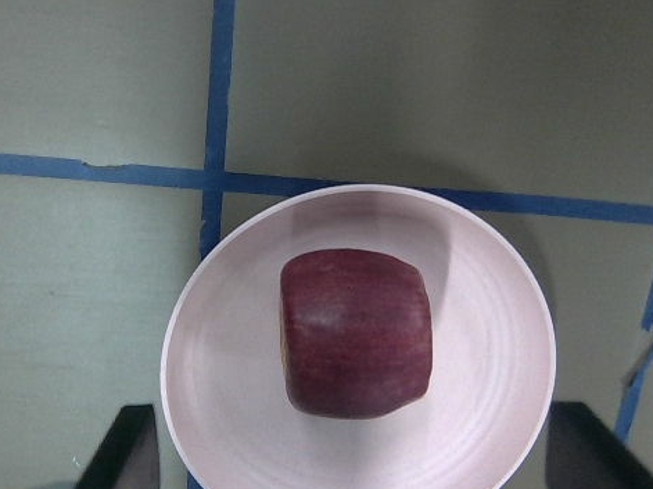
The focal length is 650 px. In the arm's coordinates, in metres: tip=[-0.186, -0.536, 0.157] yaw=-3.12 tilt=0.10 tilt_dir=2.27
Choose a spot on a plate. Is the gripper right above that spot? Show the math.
Plate: pixel (322, 482)
Going straight down, the gripper lands at: (319, 275)
Error right in the image ≈ 0.003 m
Error up in the image ≈ -0.139 m
Image right, in the arm's axes = (cos(yaw), sin(yaw)) = (cos(-3.12), sin(-3.12)) = (-1.000, -0.022)
Image up, in the arm's axes = (-sin(yaw), cos(yaw)) = (0.022, -1.000)
Move = error right × image right + error up × image up = 0.003 × (-1.000, -0.022) + (-0.139) × (0.022, -1.000) = (-0.006, 0.139) m
New position = tip + move = (-0.186, -0.536) + (-0.006, 0.139) = (-0.192, -0.397) m
Length of the move = √((-0.006)² + 0.139²) = 0.139 m
Lined up (within 0.02 m)? 0.139 ≥ 0.02, so no
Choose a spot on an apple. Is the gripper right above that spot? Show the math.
Apple: pixel (355, 309)
Going straight down, the gripper lands at: (319, 275)
Error right in the image ≈ 0.014 m
Error up in the image ≈ -0.010 m
Image right, in the arm's axes = (cos(yaw), sin(yaw)) = (cos(-3.12), sin(-3.12)) = (-1.000, -0.022)
Image up, in the arm's axes = (-sin(yaw), cos(yaw)) = (0.022, -1.000)
Move = error right × image right + error up × image up = 0.014 × (-1.000, -0.022) + (-0.010) × (0.022, -1.000) = (-0.014, 0.010) m
New position = tip + move = (-0.186, -0.536) + (-0.014, 0.010) = (-0.200, -0.526) m
Length of the move = √((-0.014)² + 0.010²) = 0.017 m
Lined up (within 0.02 m)? 0.017 < 0.02, so yes
